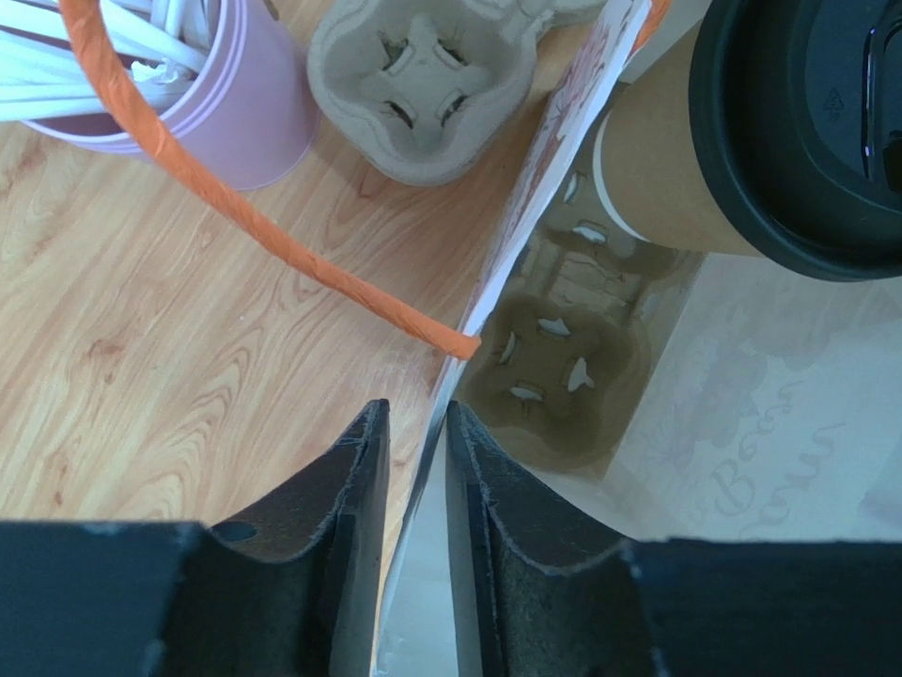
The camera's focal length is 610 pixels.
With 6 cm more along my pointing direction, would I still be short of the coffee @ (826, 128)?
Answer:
no
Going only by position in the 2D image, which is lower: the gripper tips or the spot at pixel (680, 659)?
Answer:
The spot at pixel (680, 659) is lower in the 2D image.
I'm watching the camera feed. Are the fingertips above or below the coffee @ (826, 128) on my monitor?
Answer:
The fingertips appear below the coffee @ (826, 128) in the photo.
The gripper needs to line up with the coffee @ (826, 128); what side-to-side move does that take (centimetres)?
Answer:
Approximately 9.2 cm right.
